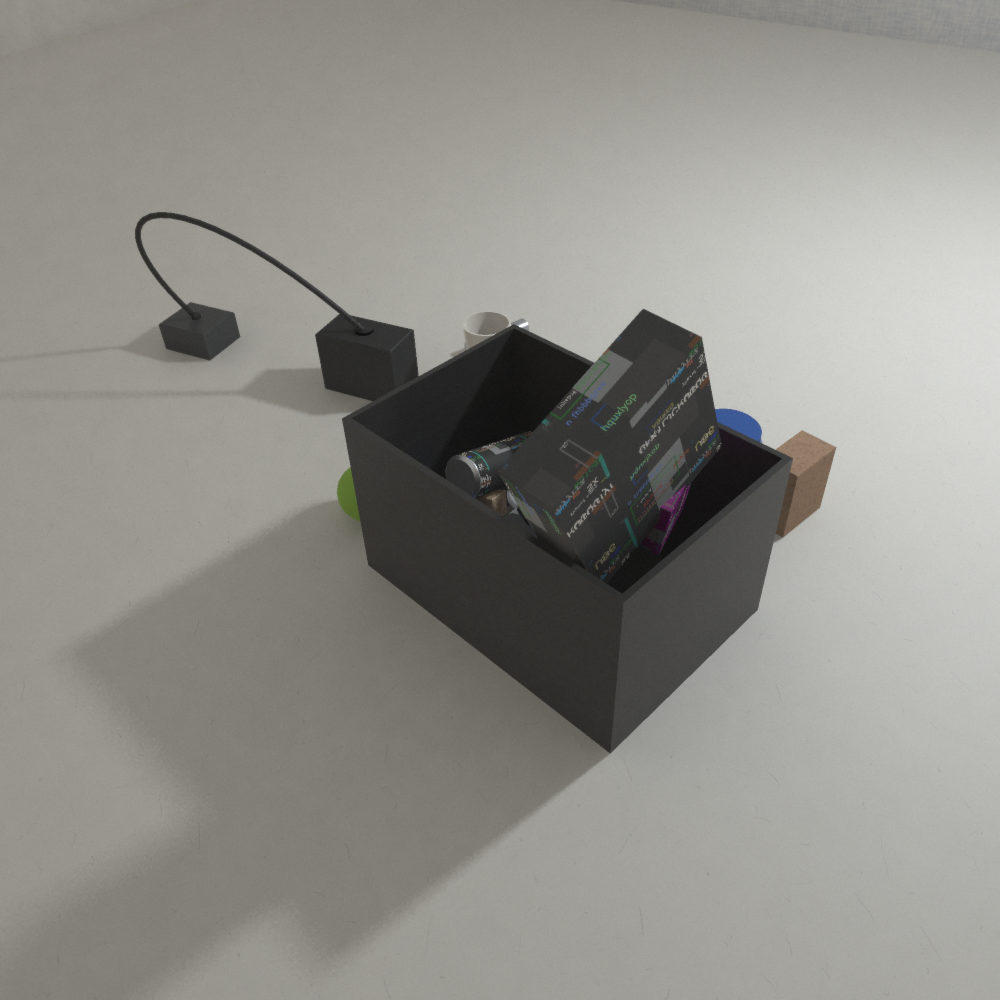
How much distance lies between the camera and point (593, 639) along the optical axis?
0.811m

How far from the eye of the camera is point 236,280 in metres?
1.665

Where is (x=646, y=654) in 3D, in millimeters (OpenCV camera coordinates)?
(136, 143, 841)

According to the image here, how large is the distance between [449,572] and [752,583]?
0.324m

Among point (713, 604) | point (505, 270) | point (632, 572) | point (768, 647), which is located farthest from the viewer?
point (505, 270)

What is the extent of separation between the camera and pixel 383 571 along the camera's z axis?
1.077 meters

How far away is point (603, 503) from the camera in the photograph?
2.503 feet

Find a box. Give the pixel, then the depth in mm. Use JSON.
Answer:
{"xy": [618, 446], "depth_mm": 731}

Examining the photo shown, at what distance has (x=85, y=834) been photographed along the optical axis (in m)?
0.847

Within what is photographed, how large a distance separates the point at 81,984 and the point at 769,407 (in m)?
1.074

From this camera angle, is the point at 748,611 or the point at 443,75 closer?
the point at 748,611

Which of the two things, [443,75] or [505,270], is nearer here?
[505,270]

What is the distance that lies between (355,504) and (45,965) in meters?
0.562

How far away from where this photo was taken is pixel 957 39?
102.00 inches

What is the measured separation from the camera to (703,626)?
0.920 meters

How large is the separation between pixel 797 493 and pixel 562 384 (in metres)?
0.307

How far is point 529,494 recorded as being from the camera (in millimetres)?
720

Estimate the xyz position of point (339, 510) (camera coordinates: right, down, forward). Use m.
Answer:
(-0.208, 0.014, 1.178)
